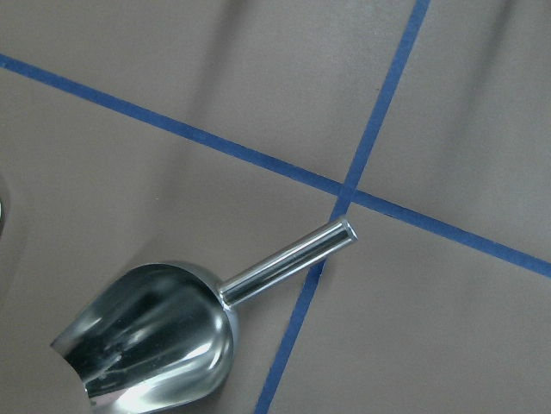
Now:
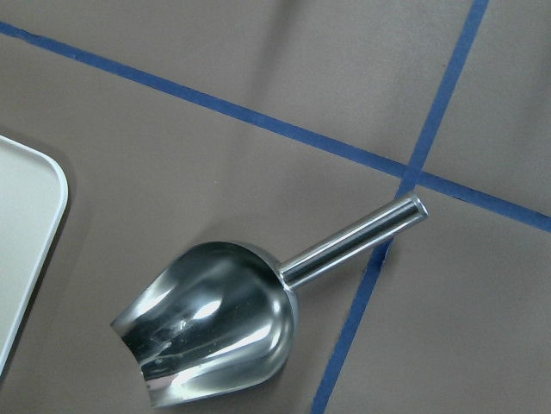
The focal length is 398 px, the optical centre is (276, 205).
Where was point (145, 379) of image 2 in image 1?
[90, 395]
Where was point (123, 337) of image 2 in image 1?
[65, 356]
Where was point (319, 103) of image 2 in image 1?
[260, 122]
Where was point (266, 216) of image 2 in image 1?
[209, 233]
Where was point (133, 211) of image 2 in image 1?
[72, 228]
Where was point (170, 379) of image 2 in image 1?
[115, 394]
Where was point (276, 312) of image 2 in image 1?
[218, 329]
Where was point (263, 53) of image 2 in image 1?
[204, 69]
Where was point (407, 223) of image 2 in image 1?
[339, 246]
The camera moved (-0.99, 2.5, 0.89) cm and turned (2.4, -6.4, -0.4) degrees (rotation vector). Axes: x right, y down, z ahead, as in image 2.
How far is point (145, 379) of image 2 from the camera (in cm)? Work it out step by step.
Match in image 1: (90, 395)
Lens distortion: small
Corrected for the turn = (90, 395) rotated by (-2.4, 6.4, 0.4) degrees = (137, 406)
Shift in y = 406 - 379 = 27 px
Pixels from centre = 406 - 205 = 201 px
Depth = (focal length * move down - pixels from centre * move ahead) / shift = (398 * 2.5 - 201 * 0.89) / 27 = (995 - 178.89) / 27 = 816.11 / 27 = 30.2 cm
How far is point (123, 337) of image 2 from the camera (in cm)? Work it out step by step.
Match in image 1: (65, 356)
Lens distortion: small
Corrected for the turn = (65, 356) rotated by (-2.4, 6.4, 0.4) degrees = (115, 366)
Shift in y = 366 - 337 = 29 px
Pixels from centre = 366 - 205 = 161 px
Depth = (focal length * move down - pixels from centre * move ahead) / shift = (398 * 2.5 - 161 * 0.89) / 29 = (995 - 143.29) / 29 = 851.71 / 29 = 29.4 cm
